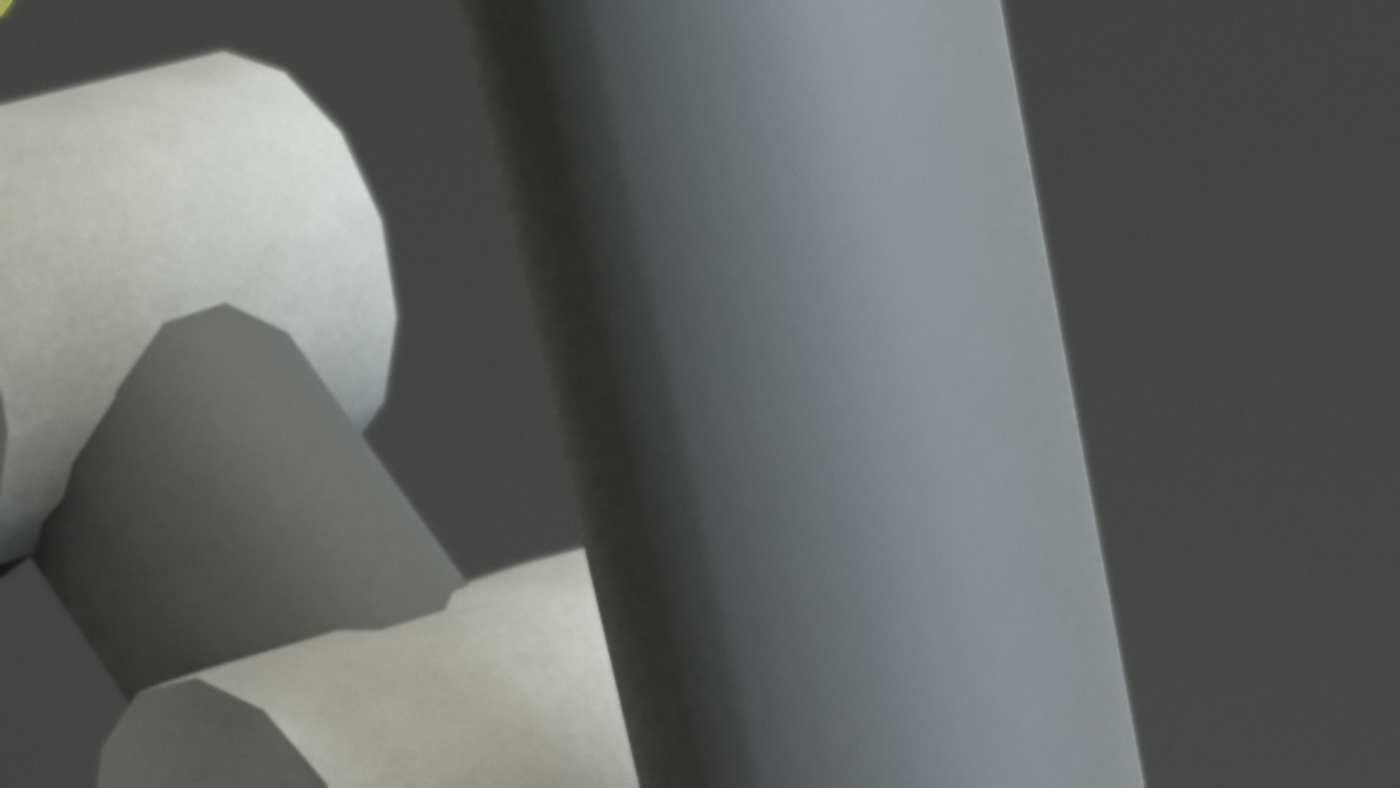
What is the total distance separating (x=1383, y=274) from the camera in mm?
1870

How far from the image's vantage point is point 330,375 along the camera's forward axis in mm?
1053

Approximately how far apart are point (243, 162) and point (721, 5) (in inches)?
11.22

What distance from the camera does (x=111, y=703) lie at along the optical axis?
1.519m

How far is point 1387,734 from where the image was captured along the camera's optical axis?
4.917 feet

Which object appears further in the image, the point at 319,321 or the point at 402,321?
the point at 402,321

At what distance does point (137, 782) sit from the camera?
3.263 ft

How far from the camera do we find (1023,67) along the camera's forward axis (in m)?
2.105

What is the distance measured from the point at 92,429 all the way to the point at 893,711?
0.242 metres

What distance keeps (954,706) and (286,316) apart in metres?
0.253

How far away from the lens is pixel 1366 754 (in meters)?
1.486

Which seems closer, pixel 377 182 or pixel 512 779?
pixel 512 779

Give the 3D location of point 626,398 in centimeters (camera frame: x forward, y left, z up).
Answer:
(81.0, 1.1, -0.1)

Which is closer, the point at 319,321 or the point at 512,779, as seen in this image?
the point at 512,779

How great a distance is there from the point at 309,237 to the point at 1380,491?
694 mm

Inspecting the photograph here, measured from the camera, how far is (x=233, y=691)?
38.06 inches

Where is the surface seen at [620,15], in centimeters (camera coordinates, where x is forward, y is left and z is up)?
(77.5, 1.1, 5.4)

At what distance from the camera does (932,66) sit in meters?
0.789

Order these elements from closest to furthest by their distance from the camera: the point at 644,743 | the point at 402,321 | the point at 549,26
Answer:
the point at 549,26 < the point at 644,743 < the point at 402,321

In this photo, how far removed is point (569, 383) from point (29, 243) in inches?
8.45

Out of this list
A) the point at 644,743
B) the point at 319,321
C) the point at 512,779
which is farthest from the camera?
the point at 319,321

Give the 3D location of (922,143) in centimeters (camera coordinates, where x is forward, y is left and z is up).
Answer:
(79.2, -3.2, 3.6)

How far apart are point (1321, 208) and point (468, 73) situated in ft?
1.158
